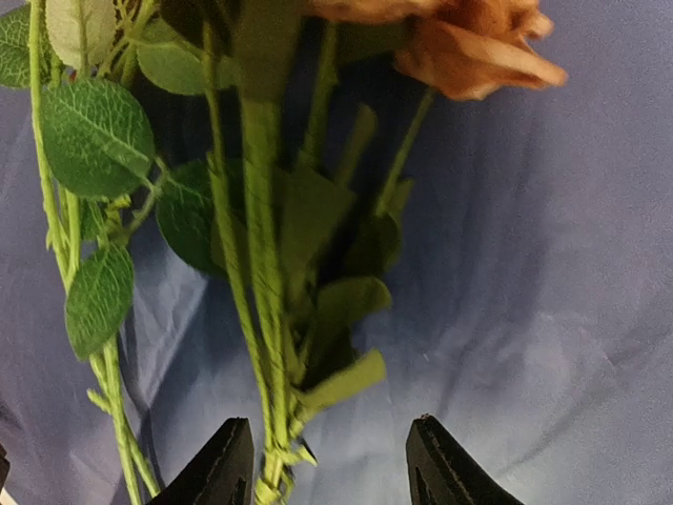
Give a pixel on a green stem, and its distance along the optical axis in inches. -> x=276, y=345, 4 inches
